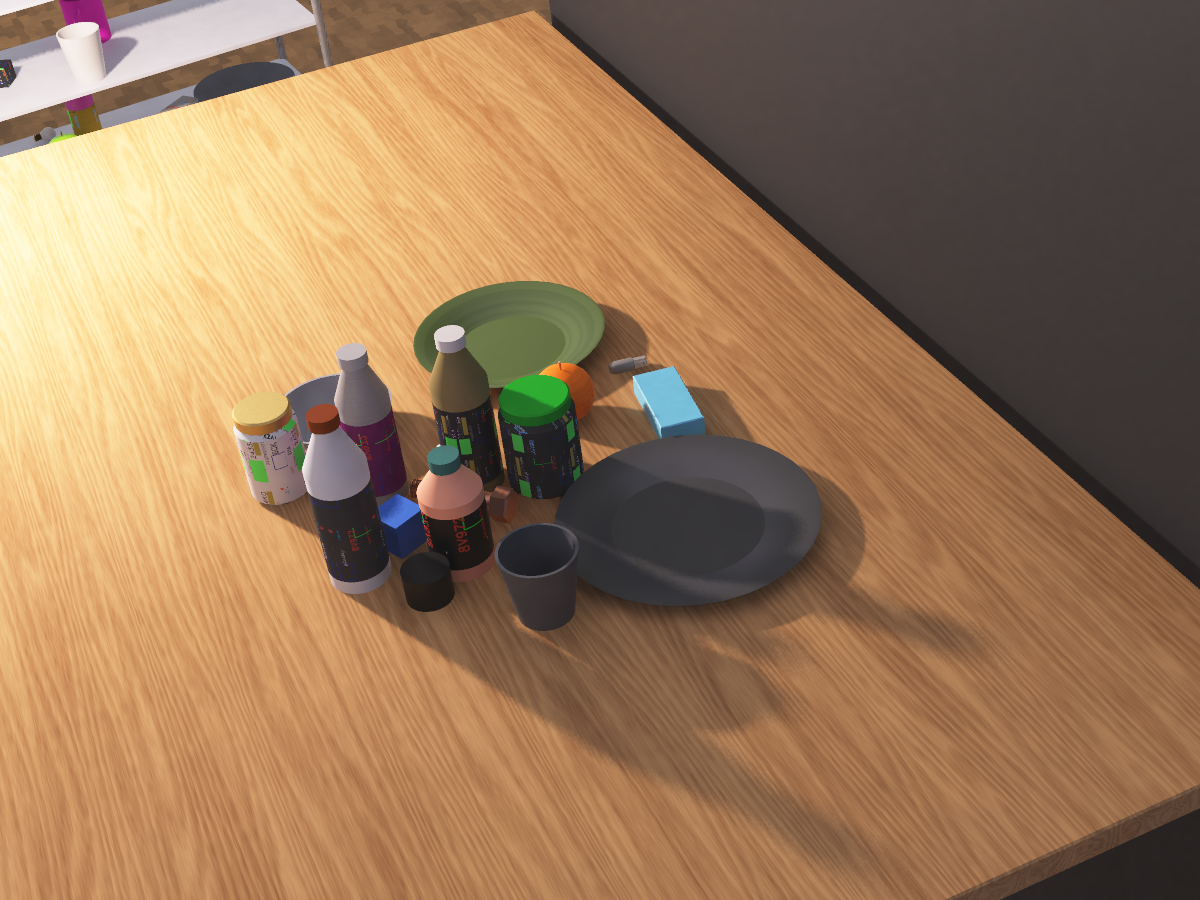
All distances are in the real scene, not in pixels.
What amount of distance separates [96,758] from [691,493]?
0.62 metres

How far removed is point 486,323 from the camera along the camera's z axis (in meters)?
2.05

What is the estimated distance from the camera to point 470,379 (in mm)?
1717

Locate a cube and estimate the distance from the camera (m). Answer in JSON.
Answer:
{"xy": [402, 526], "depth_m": 1.710}

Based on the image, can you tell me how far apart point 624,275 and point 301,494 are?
0.52 metres

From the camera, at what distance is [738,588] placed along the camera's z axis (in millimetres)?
1619

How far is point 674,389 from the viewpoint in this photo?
1.87 metres

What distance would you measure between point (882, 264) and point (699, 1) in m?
0.48

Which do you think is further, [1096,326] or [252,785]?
[1096,326]

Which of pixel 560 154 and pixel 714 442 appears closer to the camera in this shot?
pixel 714 442

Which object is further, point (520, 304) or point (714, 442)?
point (520, 304)

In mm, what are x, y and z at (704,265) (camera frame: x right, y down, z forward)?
(126, -222, 2109)

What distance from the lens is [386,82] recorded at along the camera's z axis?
8.601 feet

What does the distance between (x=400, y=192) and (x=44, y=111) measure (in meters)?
2.98

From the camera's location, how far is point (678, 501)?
68.80 inches

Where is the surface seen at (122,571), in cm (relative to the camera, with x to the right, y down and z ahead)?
(-48.0, 12.2, 175.7)

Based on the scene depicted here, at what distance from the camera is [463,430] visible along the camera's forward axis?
1740 millimetres

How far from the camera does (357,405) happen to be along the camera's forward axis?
67.75 inches

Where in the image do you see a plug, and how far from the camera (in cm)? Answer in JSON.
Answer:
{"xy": [627, 364], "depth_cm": 193.8}
